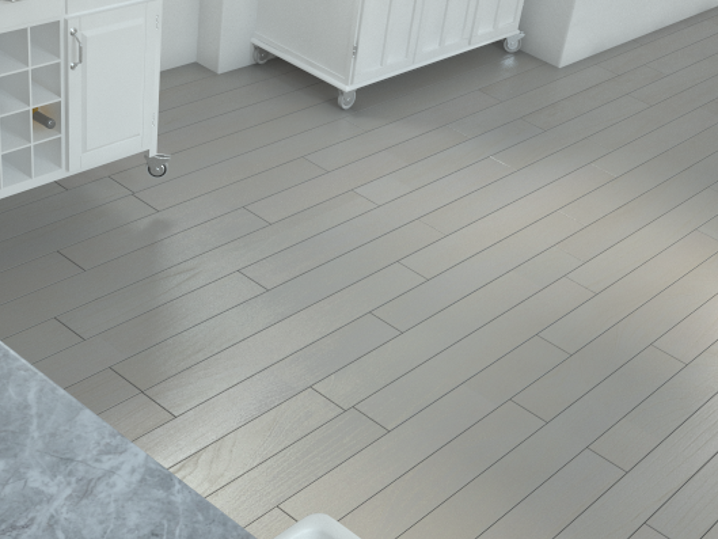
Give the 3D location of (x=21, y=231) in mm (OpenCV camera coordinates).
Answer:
(-1007, -111, 3696)

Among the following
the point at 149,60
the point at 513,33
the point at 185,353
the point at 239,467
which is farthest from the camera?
the point at 513,33

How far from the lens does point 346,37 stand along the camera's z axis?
4.54 metres

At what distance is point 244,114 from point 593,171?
133 centimetres

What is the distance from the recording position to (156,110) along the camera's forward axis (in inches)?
146

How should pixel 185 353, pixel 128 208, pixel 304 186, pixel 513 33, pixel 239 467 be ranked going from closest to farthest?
pixel 239 467 → pixel 185 353 → pixel 128 208 → pixel 304 186 → pixel 513 33

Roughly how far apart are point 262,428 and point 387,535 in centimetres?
47

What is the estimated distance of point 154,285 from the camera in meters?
3.55

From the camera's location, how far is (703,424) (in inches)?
131

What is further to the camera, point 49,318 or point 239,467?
point 49,318

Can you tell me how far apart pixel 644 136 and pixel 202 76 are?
178 centimetres

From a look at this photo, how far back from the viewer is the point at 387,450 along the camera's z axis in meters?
3.08

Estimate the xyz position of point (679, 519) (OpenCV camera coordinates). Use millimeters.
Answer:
(816, 636, 2992)

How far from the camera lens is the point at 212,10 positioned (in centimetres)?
471

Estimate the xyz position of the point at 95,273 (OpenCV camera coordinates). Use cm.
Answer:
(-76, 1, 356)

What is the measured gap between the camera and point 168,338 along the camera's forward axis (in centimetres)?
335

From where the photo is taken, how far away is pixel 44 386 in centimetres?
165

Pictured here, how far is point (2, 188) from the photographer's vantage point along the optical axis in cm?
338

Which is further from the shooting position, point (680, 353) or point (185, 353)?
point (680, 353)

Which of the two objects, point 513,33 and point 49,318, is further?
point 513,33

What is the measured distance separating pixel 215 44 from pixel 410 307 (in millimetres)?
1656

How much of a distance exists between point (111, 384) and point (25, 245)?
698 millimetres

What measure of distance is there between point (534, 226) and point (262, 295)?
3.54ft
